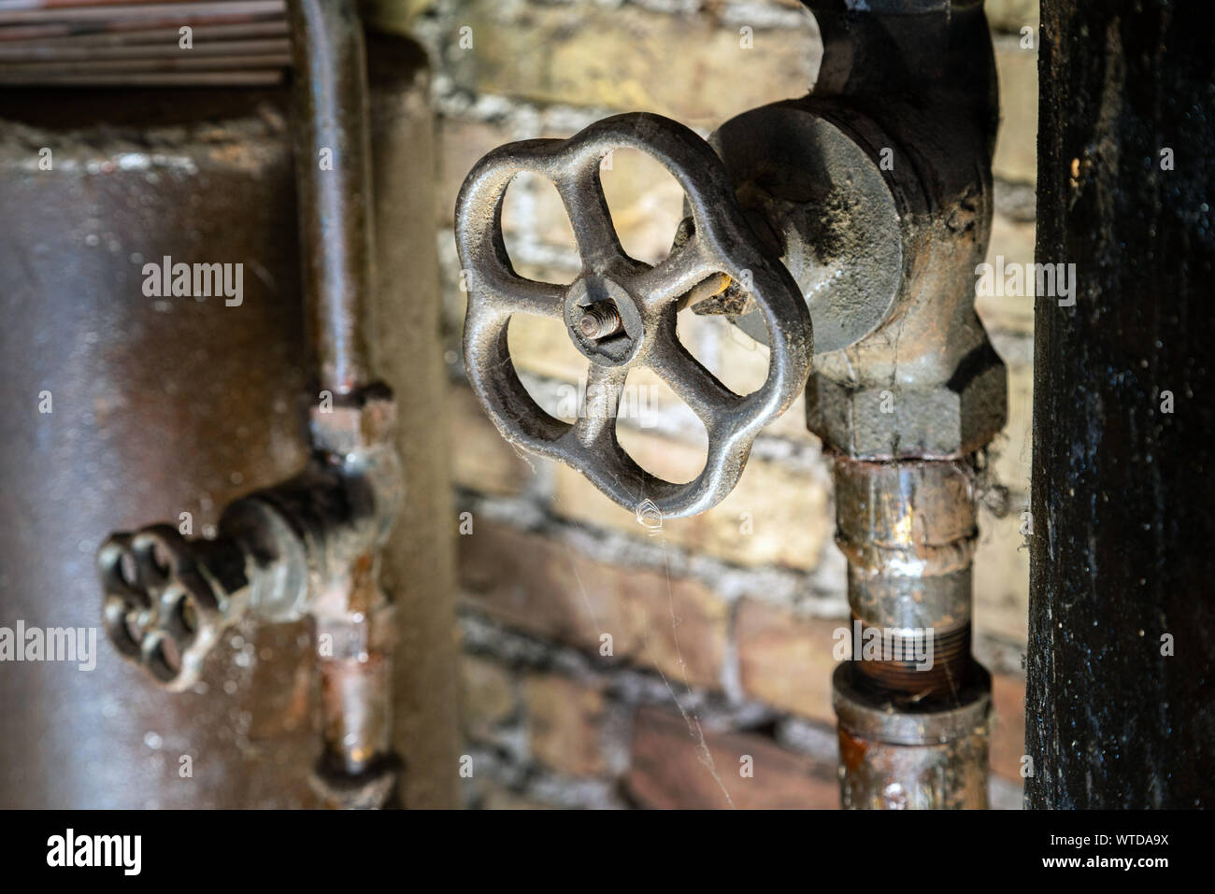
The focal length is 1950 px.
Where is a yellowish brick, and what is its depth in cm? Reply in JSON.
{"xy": [596, 602], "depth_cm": 78.8}
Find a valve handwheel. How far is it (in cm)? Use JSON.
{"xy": [627, 310], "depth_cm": 49.4}
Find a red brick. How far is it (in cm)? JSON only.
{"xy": [696, 781], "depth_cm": 77.8}
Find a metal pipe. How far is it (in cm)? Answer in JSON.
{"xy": [909, 638], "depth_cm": 56.7}
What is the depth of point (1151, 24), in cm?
45.1
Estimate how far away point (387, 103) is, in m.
0.70
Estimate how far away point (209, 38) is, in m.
0.69
